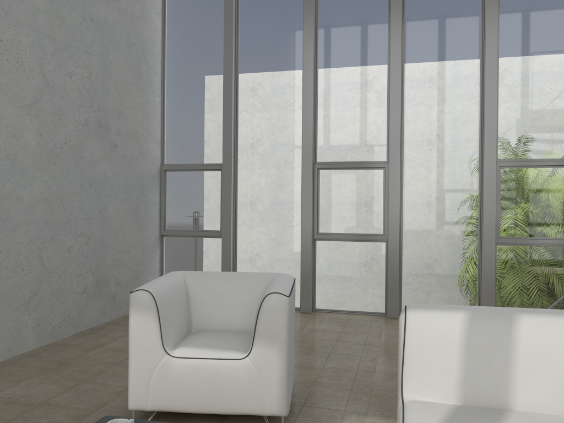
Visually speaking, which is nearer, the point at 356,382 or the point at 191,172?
the point at 356,382

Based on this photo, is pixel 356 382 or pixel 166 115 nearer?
pixel 356 382

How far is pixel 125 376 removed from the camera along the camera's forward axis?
321 centimetres

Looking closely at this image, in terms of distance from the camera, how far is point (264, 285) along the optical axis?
2.96 m

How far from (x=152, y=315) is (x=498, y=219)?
3.74 meters

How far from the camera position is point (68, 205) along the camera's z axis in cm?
417

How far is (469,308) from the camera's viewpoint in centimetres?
201

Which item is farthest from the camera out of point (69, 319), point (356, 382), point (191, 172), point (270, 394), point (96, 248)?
point (191, 172)

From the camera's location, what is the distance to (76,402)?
2.78m

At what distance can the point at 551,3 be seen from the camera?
476 centimetres

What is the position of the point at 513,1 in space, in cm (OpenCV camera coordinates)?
(229, -208, 484)

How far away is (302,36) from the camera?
5.37m

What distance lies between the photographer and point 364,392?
2.96 m

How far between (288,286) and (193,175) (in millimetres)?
3327

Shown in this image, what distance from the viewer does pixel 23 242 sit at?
3.69m

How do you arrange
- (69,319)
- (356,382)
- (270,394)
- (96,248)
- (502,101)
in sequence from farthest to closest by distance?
(502,101)
(96,248)
(69,319)
(356,382)
(270,394)

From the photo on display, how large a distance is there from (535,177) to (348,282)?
2138 millimetres

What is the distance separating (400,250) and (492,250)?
88 centimetres

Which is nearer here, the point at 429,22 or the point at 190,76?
the point at 429,22

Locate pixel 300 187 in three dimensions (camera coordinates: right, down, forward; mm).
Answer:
(203, -264, 5373)

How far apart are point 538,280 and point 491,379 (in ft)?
11.2

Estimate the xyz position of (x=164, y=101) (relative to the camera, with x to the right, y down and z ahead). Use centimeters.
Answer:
(-138, -130, 577)

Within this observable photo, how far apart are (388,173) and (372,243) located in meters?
0.76
